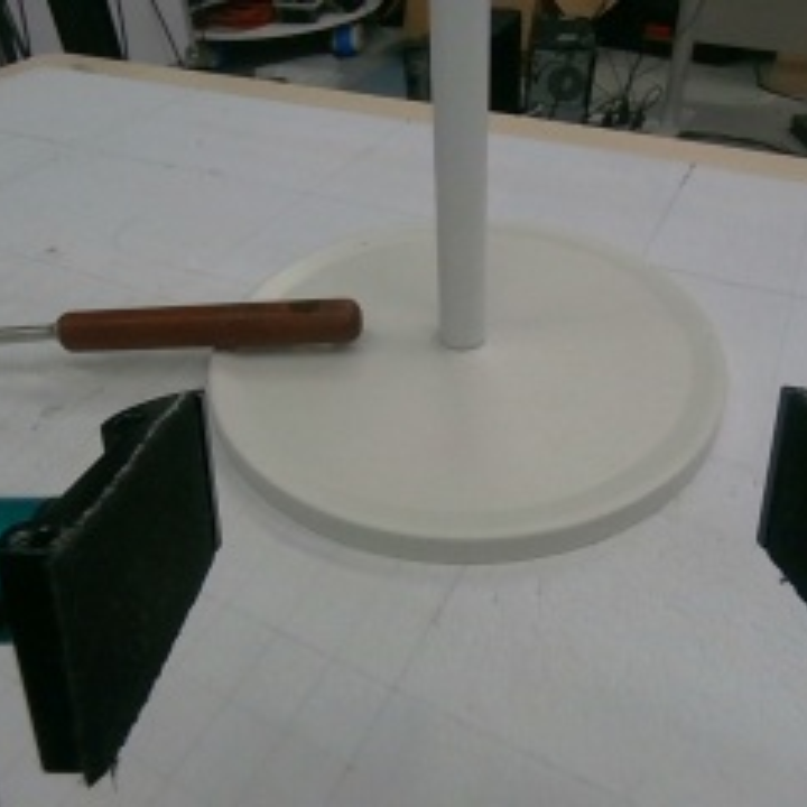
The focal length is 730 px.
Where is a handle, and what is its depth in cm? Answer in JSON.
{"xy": [280, 324], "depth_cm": 29.5}
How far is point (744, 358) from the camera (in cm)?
30.7
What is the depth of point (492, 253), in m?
0.356
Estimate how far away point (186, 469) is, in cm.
9.0
